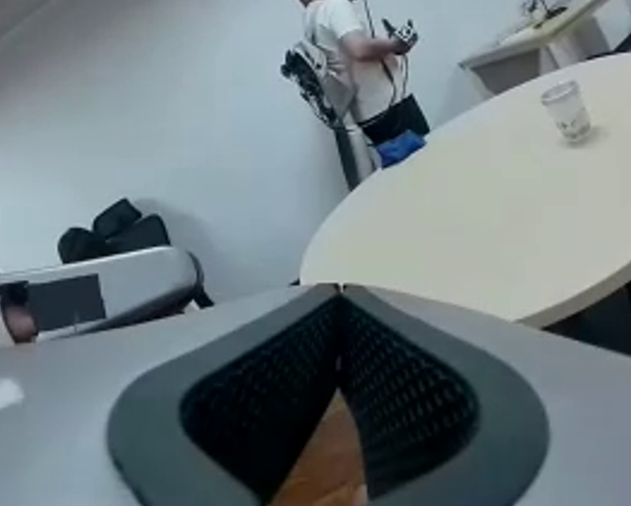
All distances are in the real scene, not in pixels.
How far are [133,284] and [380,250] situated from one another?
1.871 ft

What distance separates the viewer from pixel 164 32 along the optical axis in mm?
1832

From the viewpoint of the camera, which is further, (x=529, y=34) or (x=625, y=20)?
(x=625, y=20)

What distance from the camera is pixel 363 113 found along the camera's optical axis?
1.517 metres

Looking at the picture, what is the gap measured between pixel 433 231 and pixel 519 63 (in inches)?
92.28

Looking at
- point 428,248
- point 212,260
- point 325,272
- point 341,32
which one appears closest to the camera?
point 428,248

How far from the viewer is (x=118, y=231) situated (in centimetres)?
212.9

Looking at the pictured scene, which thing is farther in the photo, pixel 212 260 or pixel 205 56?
pixel 212 260

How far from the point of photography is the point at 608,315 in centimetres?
93.9

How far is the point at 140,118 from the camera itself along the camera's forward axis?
200.8 cm

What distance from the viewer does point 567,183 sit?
17.86 inches

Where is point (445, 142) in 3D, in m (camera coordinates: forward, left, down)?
(0.957, -0.371, -0.299)

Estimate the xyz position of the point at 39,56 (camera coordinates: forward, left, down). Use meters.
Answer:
(1.790, 1.817, -1.083)

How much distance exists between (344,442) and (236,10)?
2.236m

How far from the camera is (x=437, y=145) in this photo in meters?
0.980

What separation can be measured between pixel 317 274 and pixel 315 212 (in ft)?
5.232

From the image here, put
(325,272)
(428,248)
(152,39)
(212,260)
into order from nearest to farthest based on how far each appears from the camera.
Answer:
(428,248)
(325,272)
(152,39)
(212,260)

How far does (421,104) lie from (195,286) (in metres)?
2.307

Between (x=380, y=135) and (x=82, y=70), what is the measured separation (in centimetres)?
187.4

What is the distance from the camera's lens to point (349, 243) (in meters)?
0.799

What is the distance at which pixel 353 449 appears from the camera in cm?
124.0

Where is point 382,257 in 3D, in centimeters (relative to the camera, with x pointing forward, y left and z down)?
(66.1, -12.0, 1.1)

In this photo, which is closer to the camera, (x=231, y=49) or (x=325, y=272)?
(x=325, y=272)
